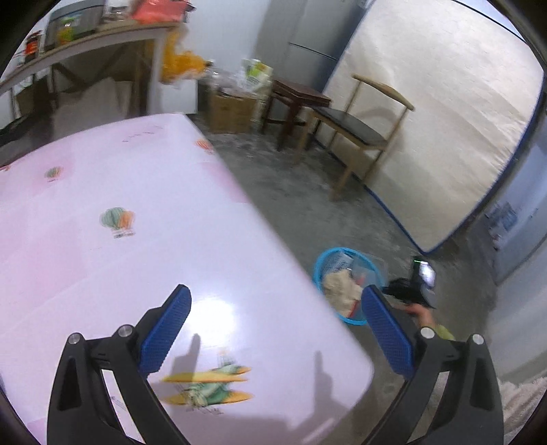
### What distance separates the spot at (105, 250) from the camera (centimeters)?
Approximately 16.9 centimeters

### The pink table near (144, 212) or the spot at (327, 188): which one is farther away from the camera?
The spot at (327, 188)

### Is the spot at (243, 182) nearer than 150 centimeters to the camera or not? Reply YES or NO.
YES

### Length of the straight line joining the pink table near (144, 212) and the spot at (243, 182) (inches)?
Approximately 33.8 inches

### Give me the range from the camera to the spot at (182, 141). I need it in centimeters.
Approximately 33.2 centimeters

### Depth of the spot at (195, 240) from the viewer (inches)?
Approximately 8.4 inches

